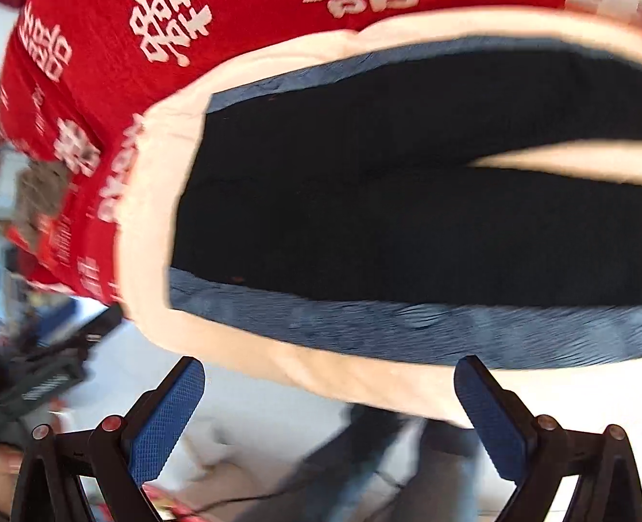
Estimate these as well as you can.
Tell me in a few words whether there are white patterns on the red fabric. Yes, white patterns are visible.
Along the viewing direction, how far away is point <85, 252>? roughly 66.6 centimeters
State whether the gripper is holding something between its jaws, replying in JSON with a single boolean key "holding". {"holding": false}
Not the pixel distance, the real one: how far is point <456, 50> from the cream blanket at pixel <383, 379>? roughly 38.3 centimeters
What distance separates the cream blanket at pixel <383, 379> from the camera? roughly 27.8 centimeters
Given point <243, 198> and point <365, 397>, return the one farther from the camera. point <243, 198>
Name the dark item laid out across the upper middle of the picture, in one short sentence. It is a pair of black and blue-grey trousers laid flat.
